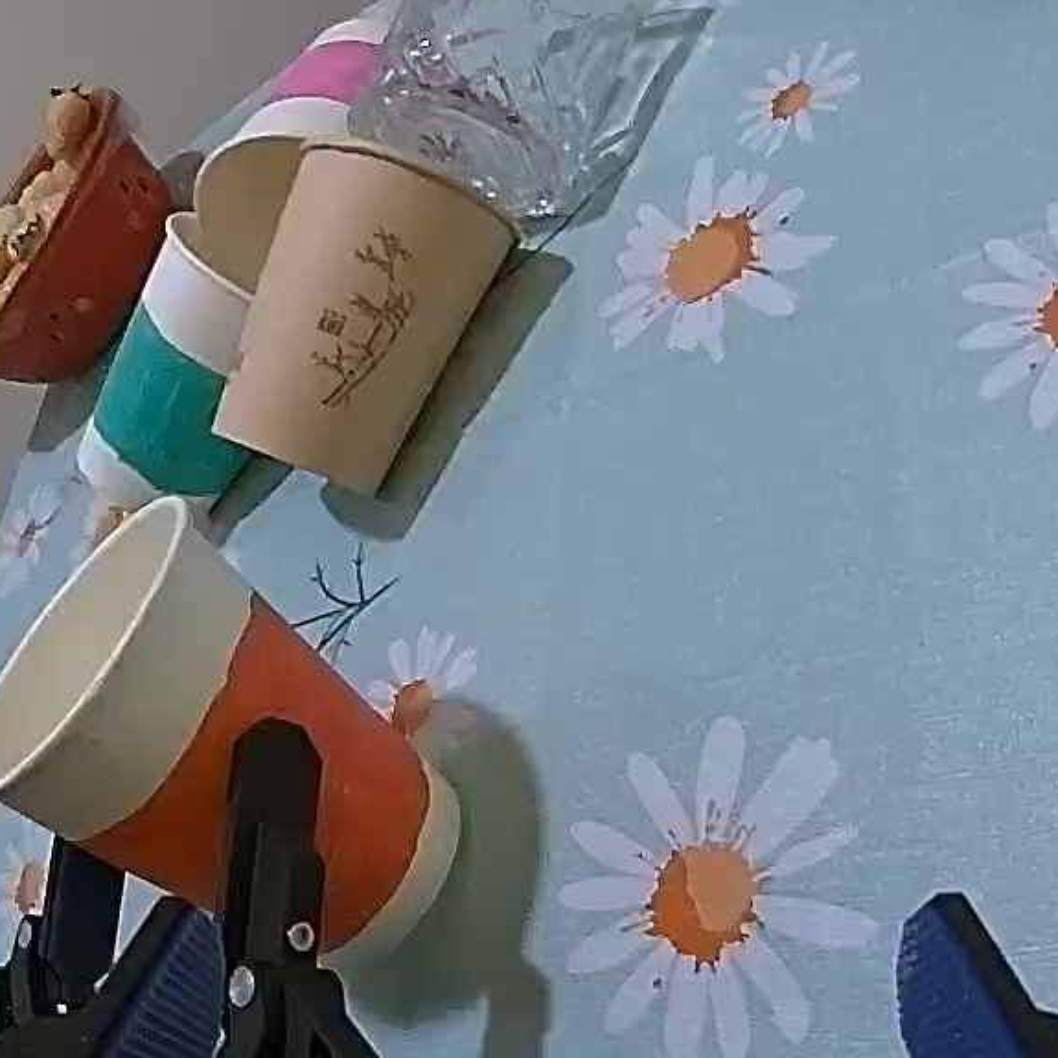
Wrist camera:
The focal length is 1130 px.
[INFO] the tan cup size along longest axis: 3.4 inches
[INFO] the tan cup depth: 11.2 inches
